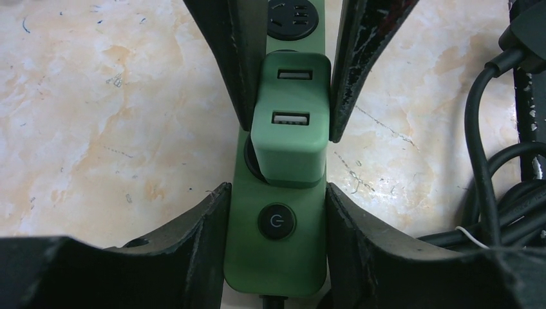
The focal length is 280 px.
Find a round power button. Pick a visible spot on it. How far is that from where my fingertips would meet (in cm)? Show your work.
Where the fingertips would meet: at (277, 190), depth: about 14.9 cm
Round power button: at (275, 220), depth: about 12.2 cm
Forward = object depth - fingertip depth = 12.2 - 14.9 = -2.7 cm
Right of the fingertips: about -0.1 cm
Down from the fingertips: about 1.0 cm
Distance = sqrt(forward^2 + right^2 + down^2) = sqrt((-2.7)^2 + (-0.1)^2 + 1.0^2) = 2.9 cm
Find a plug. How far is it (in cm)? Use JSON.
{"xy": [524, 35], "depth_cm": 16.9}
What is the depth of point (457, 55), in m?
0.195
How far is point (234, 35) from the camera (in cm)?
7.2
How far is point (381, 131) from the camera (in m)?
0.174
